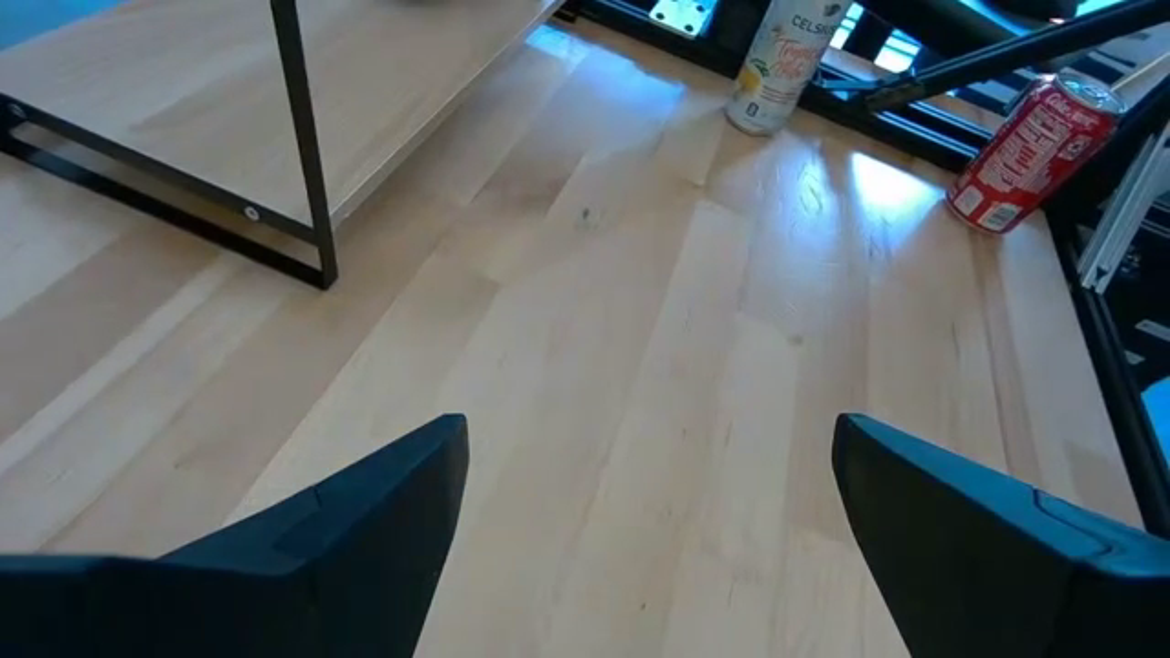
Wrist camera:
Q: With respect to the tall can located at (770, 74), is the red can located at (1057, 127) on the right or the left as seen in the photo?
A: right
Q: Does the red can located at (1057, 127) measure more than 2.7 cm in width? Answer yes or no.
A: Yes.
